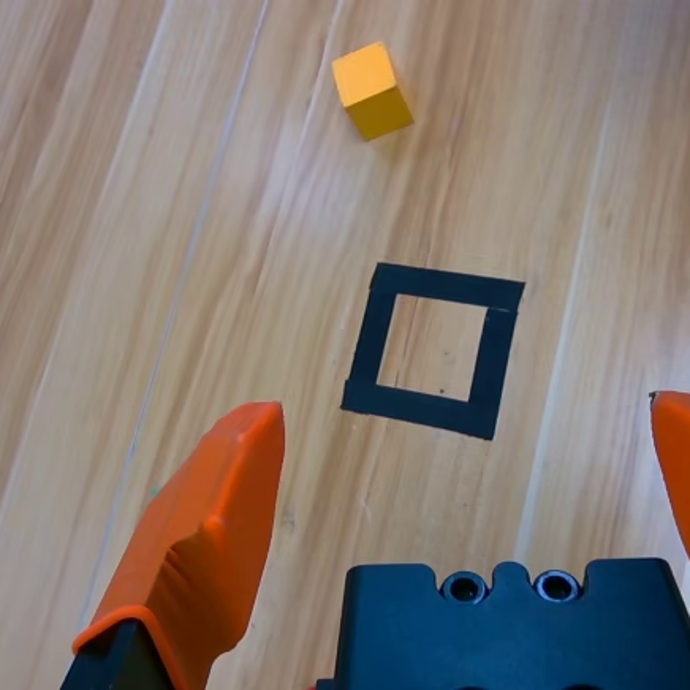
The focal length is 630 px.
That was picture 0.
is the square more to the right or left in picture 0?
Right
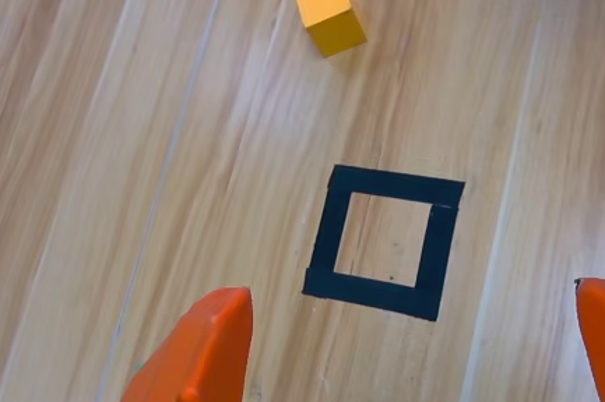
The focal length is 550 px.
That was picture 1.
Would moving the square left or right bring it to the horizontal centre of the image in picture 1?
Left
